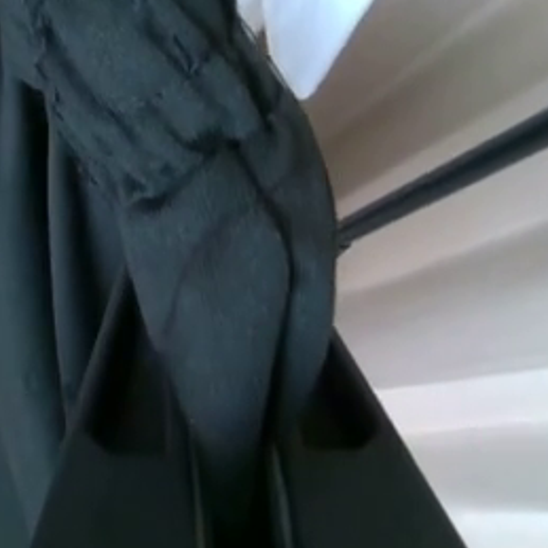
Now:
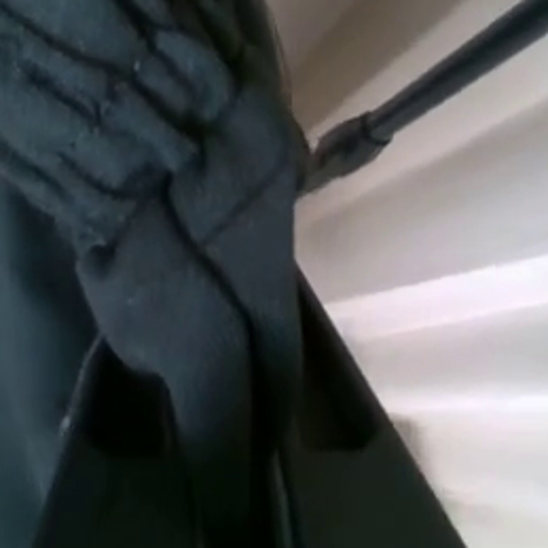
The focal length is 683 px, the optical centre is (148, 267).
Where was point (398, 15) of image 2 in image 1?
[365, 153]
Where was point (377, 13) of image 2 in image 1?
[347, 148]
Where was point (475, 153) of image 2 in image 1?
[412, 283]
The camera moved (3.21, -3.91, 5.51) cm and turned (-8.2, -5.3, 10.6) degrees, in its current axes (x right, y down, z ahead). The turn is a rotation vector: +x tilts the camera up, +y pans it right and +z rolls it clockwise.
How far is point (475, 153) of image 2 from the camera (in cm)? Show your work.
Same point in image 1: (412, 283)
Lens distortion: small
With the camera's turn undone = (412, 283) rotated by (8.2, 5.3, -10.6) degrees = (480, 126)
Shift in y = 126 - 153 = -27 px
Pixels from centre = 126 - 267 = -141 px
Depth = (focal length * move down - pixels from centre * move ahead) / shift = (683 * (-3.91) - (-141) * 5.51) / (-27) = (-2670.53 - (-776.91)) / (-27) = -1893.62 / (-27) = 70.1 cm
